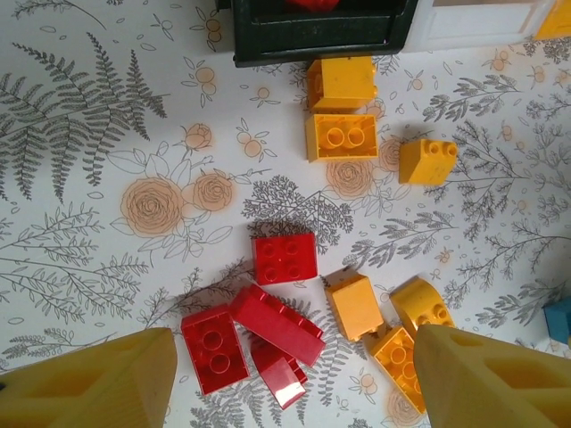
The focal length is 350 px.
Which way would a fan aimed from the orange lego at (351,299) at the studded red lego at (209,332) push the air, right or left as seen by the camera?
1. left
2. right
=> 1
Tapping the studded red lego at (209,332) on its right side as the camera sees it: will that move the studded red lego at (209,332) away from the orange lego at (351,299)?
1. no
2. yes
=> 2
